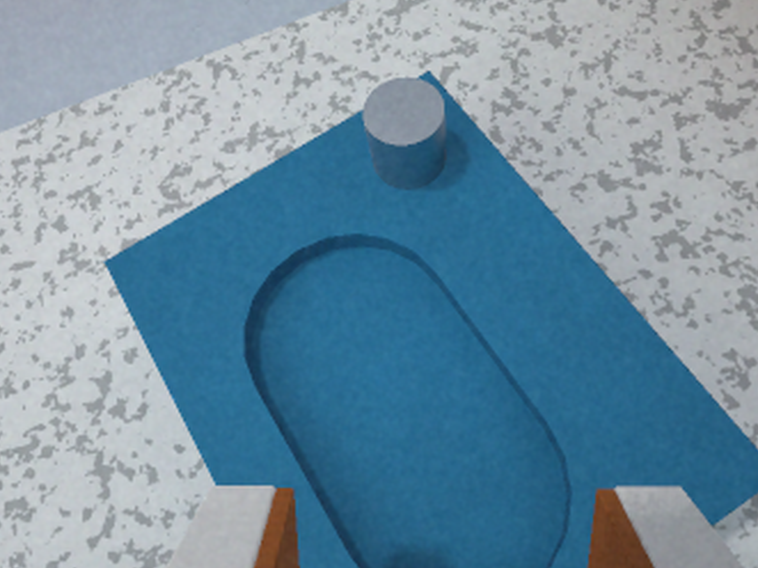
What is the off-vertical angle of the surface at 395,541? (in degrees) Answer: About 90°
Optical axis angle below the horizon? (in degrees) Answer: About 67°
